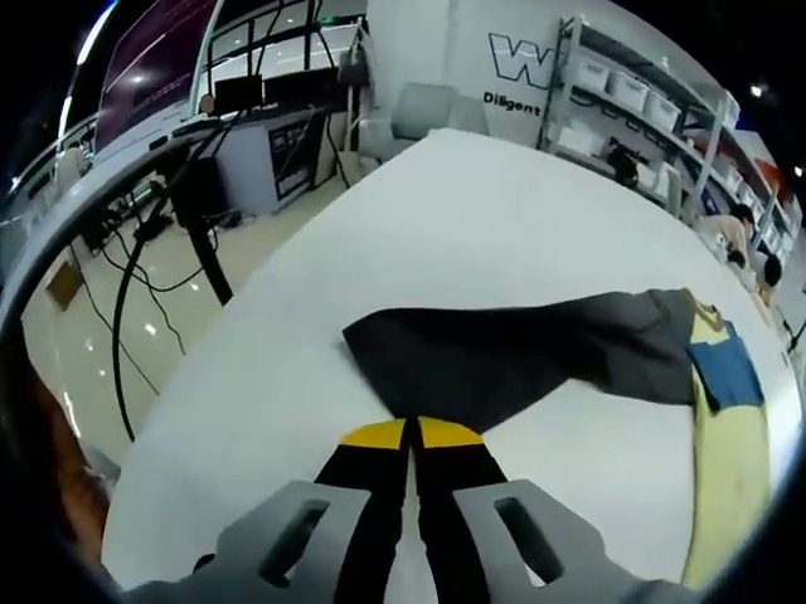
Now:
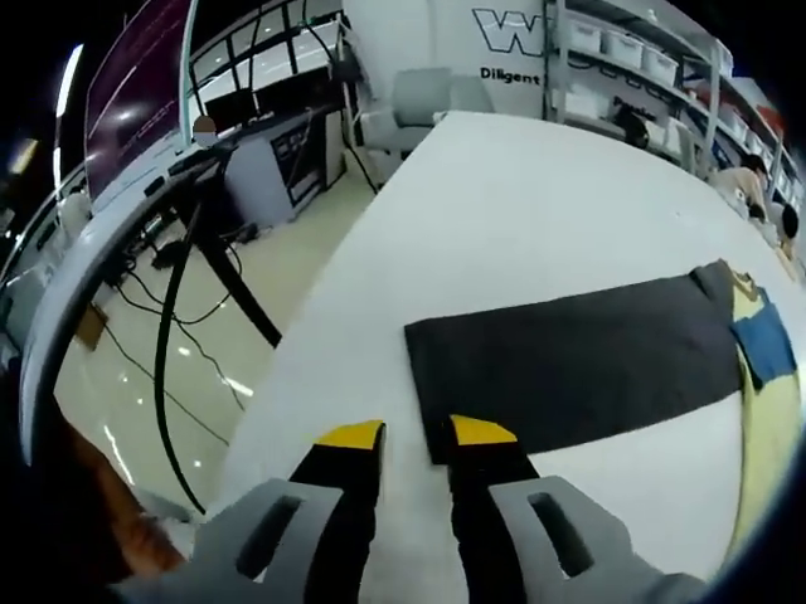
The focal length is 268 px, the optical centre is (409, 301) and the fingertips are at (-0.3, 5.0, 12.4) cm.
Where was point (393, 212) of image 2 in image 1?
[364, 206]
